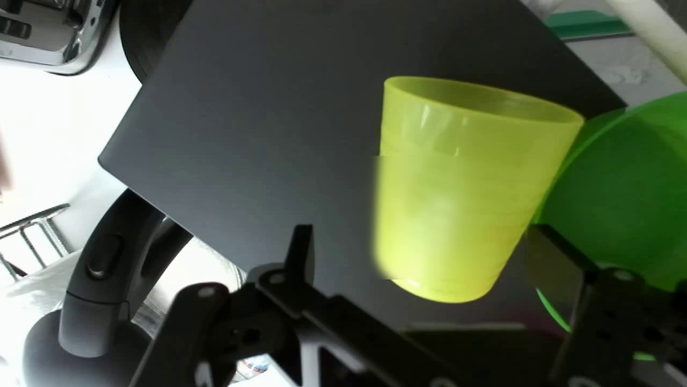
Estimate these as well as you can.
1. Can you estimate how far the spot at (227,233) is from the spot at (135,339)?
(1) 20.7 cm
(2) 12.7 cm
2
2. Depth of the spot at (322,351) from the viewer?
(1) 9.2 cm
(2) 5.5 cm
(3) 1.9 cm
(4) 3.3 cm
1
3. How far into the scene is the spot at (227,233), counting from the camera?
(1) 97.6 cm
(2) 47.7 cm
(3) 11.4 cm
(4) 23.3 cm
4
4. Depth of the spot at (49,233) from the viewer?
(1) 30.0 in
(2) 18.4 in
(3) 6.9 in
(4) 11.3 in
2
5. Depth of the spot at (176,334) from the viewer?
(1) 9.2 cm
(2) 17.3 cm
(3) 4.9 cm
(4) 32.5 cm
1
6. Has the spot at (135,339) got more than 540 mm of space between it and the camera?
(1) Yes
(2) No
2
